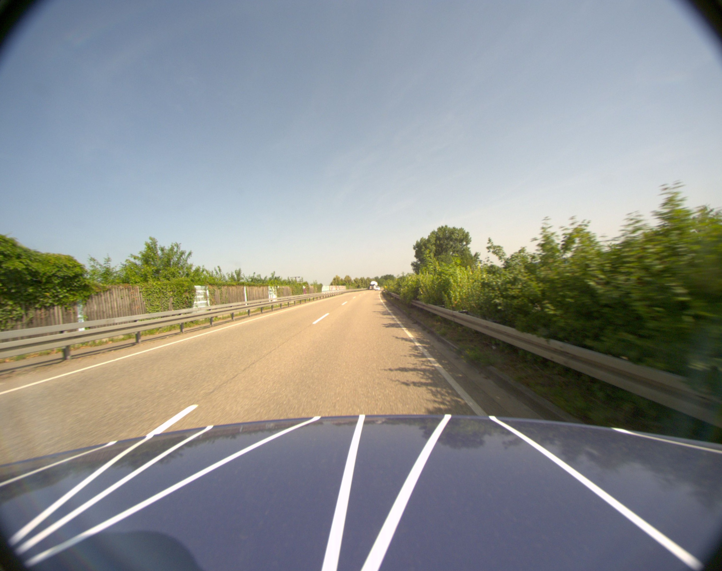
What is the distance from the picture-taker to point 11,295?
7.27 m

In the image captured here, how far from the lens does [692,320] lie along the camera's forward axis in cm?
201

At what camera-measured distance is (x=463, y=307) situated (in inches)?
297

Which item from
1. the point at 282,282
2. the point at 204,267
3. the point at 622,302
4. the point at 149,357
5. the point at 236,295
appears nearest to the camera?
the point at 622,302

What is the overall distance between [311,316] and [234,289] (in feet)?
28.7

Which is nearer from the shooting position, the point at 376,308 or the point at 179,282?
the point at 179,282

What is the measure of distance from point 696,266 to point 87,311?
1501cm

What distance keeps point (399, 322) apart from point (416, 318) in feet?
2.81

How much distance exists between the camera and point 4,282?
684cm

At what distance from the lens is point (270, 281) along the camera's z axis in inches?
1148

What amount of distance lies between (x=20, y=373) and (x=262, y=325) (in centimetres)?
675

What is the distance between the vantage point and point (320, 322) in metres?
12.2

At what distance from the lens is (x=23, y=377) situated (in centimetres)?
548

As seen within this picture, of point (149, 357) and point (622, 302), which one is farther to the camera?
point (149, 357)

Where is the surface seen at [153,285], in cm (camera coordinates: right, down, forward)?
(-1015, -12, 1234)

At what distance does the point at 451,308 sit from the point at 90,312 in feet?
43.1

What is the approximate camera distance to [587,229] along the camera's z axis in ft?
15.2

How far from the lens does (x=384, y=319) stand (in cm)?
1258

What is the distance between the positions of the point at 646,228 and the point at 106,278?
784 inches

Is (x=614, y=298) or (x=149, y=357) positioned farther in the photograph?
(x=149, y=357)

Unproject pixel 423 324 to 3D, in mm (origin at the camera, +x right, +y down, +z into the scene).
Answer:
(2262, 1343, 9438)

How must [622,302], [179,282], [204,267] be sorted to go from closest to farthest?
[622,302], [179,282], [204,267]

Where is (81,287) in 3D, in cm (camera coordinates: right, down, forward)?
(-981, -5, 886)
